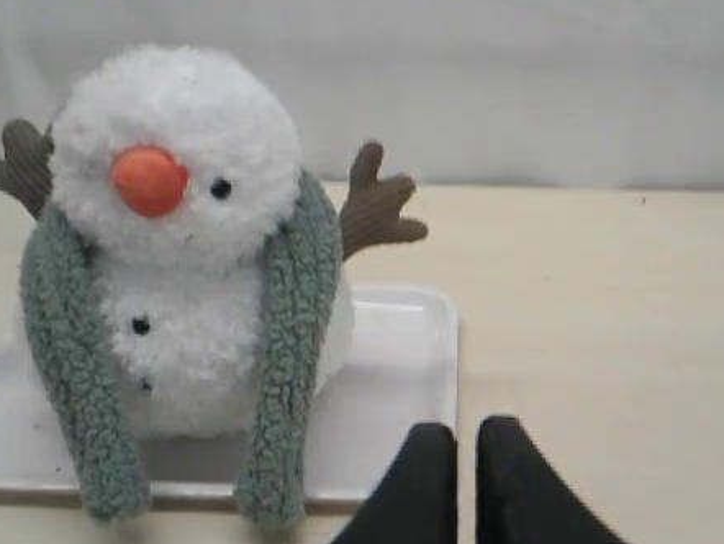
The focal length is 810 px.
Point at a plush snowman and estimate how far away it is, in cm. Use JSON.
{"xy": [192, 315], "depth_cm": 35.1}
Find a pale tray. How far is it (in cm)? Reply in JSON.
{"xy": [400, 359], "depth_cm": 48.0}
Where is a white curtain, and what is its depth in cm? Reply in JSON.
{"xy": [567, 45], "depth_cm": 64.8}
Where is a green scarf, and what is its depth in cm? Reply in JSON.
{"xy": [292, 341], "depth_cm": 34.6}
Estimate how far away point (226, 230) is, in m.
0.339
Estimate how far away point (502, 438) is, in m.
0.108
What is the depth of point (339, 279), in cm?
39.0
